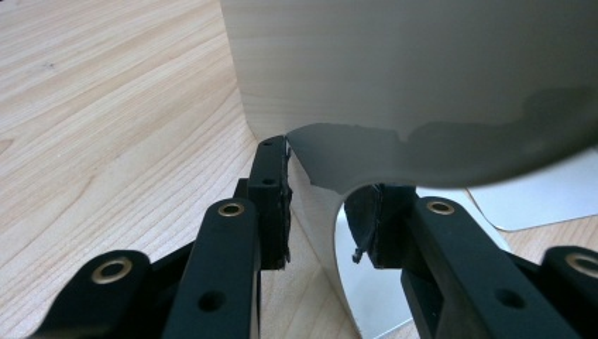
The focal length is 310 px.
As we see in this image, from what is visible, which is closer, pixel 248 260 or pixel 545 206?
pixel 248 260

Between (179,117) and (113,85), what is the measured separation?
6.1cm

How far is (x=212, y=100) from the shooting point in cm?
20.0

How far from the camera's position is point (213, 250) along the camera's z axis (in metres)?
0.062

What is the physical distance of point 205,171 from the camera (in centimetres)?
16.8

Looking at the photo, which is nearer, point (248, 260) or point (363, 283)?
point (248, 260)

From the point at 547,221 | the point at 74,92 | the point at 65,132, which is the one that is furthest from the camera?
the point at 74,92

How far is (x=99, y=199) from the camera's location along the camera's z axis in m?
0.157

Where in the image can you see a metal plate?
[423, 78]

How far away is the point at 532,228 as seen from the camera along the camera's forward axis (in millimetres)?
147

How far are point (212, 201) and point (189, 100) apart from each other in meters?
0.079

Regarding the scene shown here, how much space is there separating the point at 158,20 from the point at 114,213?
181mm

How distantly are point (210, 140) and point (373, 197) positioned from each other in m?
0.123

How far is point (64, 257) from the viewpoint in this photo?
0.140 meters

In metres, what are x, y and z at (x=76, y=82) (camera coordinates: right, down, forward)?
(-0.153, -0.060, 0.209)

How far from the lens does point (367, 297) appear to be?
11.7 cm

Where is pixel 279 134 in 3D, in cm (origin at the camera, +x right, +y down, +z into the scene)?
(-0.7, -1.4, 12.2)

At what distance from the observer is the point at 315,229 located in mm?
124
